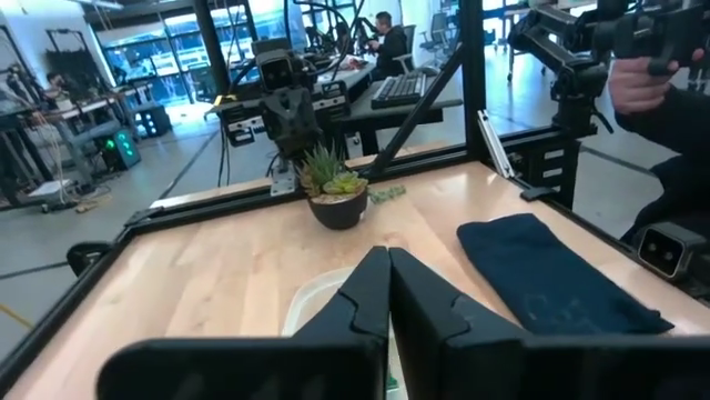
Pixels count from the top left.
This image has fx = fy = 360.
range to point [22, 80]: 3.718 m
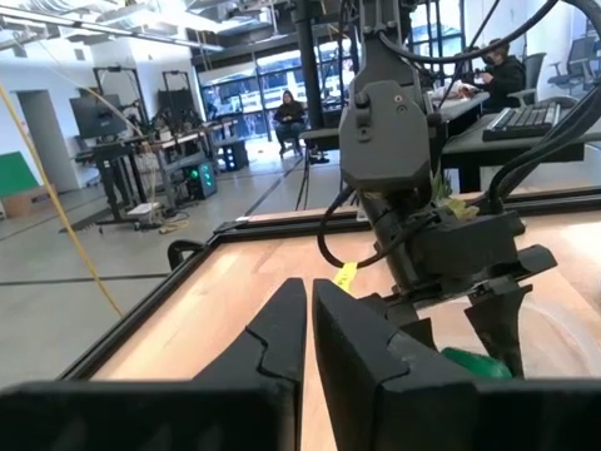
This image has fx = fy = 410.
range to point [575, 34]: 4.145 m
